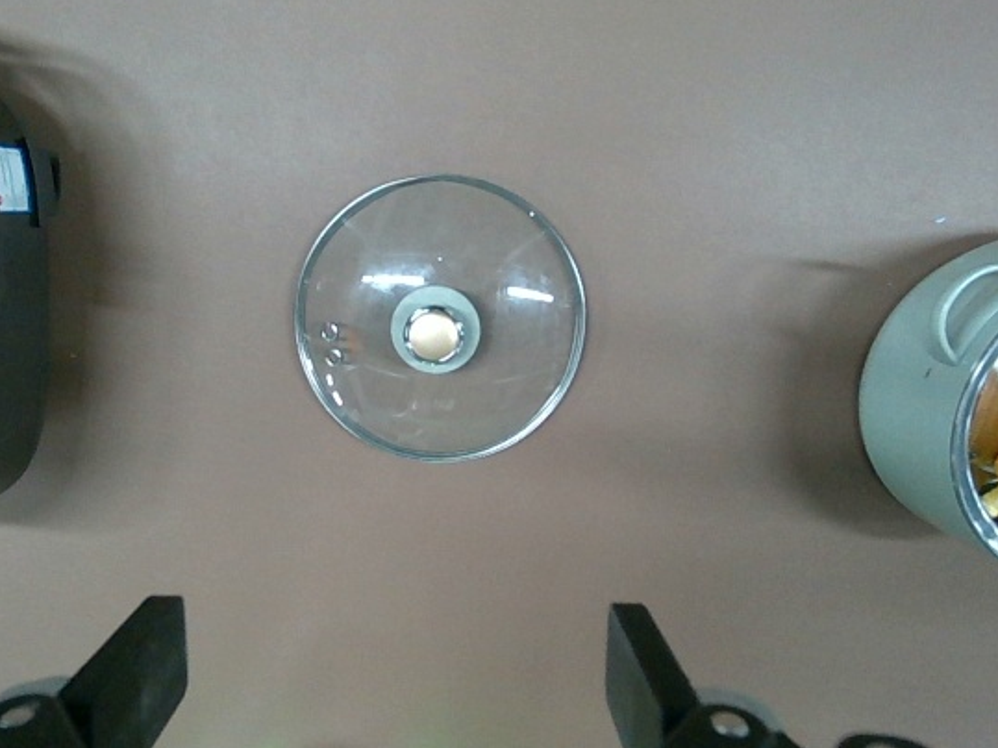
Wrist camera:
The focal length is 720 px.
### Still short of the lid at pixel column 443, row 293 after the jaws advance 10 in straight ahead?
Yep

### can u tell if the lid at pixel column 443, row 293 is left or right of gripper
Right, that's it.

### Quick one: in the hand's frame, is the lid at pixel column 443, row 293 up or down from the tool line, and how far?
It's 3.4 in up in the gripper's frame.

